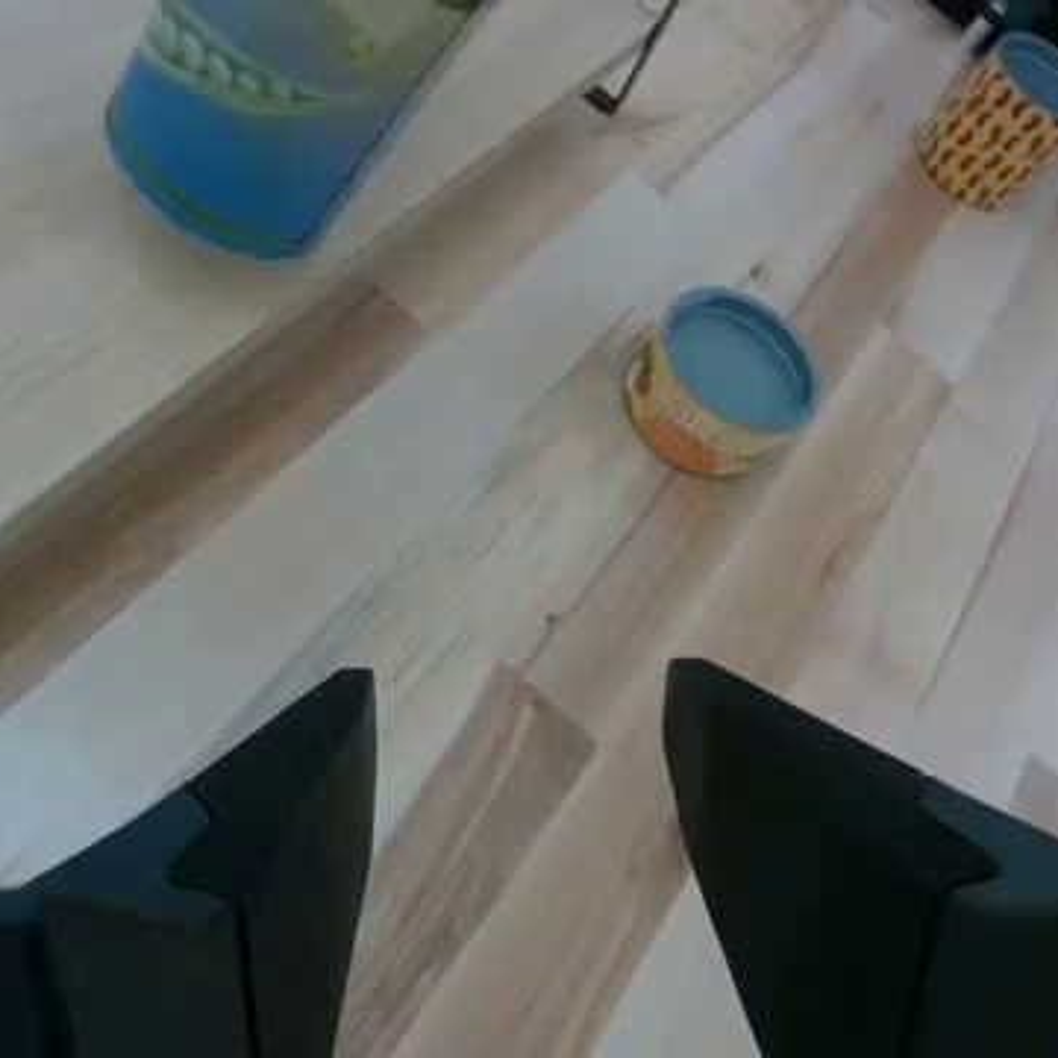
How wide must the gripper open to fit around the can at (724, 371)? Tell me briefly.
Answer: Somewhere near 6 cm.
